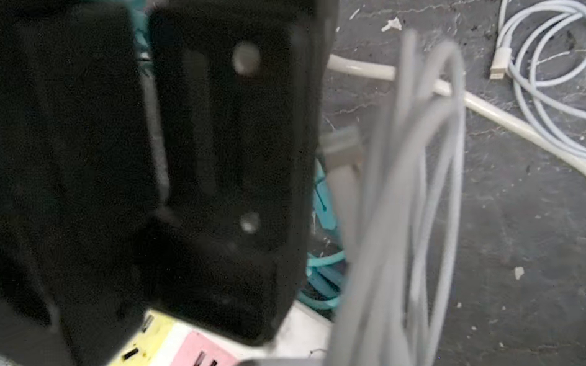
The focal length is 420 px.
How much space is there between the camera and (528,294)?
0.640 feet

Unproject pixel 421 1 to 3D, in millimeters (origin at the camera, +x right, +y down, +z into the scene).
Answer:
(72, -94, 249)

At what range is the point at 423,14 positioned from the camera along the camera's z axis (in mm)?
247

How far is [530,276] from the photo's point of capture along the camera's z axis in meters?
0.198

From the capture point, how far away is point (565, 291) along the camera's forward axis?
0.193 meters

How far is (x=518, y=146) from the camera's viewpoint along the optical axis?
0.714ft

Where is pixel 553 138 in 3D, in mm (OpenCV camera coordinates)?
(127, -19, 208)

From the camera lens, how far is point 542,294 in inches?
7.65

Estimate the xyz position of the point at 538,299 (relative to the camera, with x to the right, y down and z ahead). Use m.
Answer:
(0.117, 0.053, 0.194)

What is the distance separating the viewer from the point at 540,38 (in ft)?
0.770

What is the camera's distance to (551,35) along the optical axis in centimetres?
23.3

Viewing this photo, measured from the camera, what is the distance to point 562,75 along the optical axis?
0.742 feet
